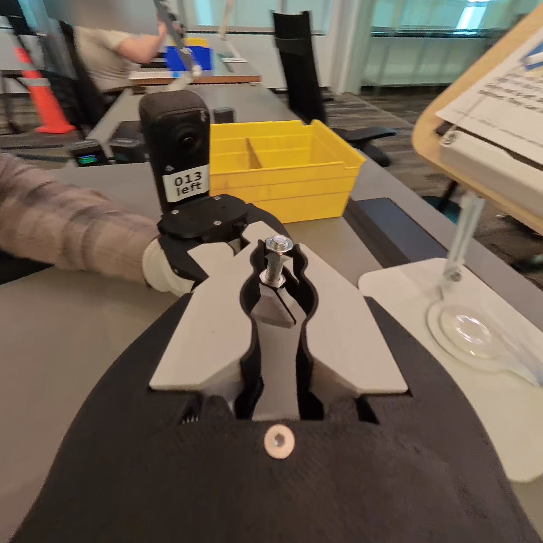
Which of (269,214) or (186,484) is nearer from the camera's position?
(186,484)

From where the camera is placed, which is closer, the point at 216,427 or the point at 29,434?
the point at 216,427

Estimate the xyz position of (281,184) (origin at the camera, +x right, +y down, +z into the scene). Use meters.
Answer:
(0.016, -0.127, 0.359)

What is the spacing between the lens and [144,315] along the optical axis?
11.49 inches

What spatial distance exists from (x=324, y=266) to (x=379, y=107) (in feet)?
15.773

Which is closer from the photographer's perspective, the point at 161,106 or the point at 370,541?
the point at 370,541

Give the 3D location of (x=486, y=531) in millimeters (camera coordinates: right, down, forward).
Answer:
(34, 41, 38)

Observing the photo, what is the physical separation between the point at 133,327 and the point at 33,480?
13.2 centimetres

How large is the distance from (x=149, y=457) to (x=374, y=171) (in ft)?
2.127

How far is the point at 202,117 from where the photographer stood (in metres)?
0.172

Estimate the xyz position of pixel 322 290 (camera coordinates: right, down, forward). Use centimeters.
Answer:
(2.0, 0.7, 9.6)

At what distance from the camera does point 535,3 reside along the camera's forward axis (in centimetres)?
405.6

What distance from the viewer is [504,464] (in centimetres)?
18.9

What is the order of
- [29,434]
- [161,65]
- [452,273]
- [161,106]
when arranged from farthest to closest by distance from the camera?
[161,65], [452,273], [29,434], [161,106]

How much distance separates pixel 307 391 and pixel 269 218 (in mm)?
162

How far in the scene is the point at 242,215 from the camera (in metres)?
0.211

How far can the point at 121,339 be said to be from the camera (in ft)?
0.886

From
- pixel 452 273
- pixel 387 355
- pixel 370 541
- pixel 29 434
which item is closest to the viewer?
pixel 370 541

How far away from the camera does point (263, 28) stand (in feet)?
12.914

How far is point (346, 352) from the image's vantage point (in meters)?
0.072

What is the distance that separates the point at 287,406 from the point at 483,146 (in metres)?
0.260

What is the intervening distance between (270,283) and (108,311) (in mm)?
237

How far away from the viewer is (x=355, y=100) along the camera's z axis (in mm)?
4140
